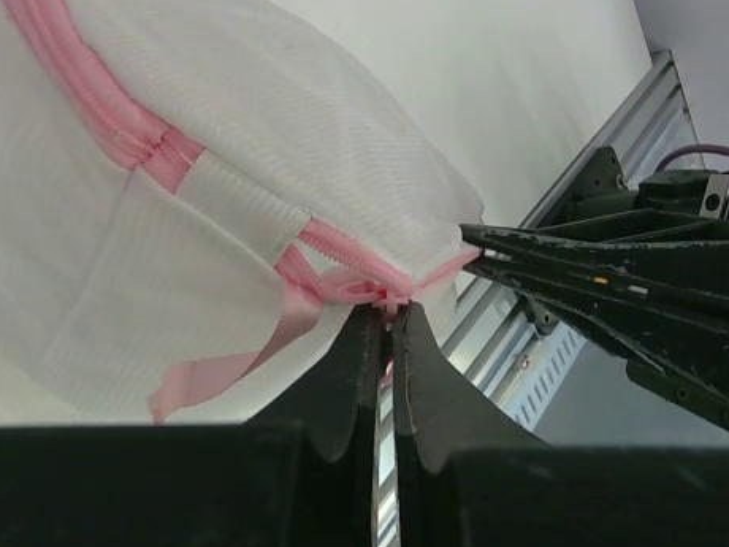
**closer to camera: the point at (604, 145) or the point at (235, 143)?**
point at (235, 143)

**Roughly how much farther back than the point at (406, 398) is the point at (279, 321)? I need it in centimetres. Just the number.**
7

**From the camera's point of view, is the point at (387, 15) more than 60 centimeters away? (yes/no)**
No.

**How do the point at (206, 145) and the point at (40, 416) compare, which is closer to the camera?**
point at (206, 145)

